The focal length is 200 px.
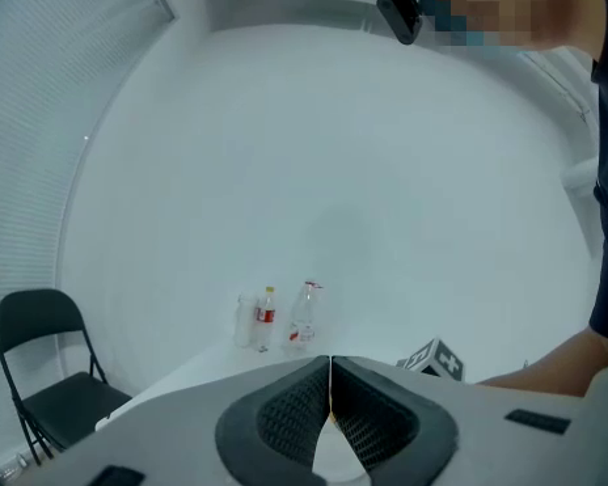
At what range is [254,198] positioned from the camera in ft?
2.68

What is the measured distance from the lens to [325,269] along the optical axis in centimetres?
74.7

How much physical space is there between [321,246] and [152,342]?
0.92m

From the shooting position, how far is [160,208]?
85.7cm

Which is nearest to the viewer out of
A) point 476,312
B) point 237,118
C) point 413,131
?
point 476,312

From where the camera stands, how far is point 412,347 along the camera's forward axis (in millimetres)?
671

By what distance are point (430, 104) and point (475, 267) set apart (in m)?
0.89

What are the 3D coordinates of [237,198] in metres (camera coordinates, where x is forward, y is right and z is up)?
(0.824, -0.280, 0.189)

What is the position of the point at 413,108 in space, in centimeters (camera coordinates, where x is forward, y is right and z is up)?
(82.8, 53.9, 71.3)

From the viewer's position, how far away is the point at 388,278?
0.72 m

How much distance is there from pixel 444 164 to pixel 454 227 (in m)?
0.31

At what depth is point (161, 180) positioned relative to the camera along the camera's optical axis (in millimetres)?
880

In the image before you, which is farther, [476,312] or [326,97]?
[326,97]

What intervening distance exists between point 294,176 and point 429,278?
706 millimetres

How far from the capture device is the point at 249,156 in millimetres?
850

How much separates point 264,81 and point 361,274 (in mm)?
1107

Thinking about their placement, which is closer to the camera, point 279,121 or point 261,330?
point 261,330

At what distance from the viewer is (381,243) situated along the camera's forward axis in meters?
0.74

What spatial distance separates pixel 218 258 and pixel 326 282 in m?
0.45

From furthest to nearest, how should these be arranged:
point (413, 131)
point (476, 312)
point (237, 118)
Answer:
point (237, 118)
point (413, 131)
point (476, 312)

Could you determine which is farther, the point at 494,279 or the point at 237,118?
the point at 237,118

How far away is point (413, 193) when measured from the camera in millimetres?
762

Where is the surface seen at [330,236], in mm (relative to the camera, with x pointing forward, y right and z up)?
(764, 104, 26)
